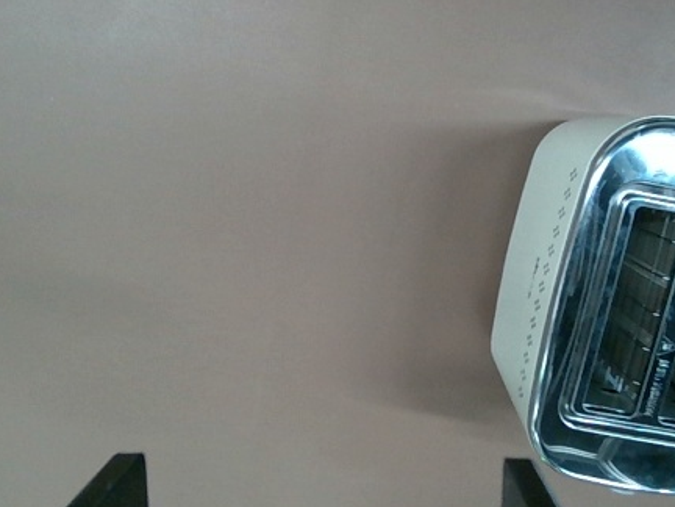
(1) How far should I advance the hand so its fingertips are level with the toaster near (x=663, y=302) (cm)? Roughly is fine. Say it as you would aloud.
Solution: Twenty-three centimetres
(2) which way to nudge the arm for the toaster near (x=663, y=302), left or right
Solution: Right
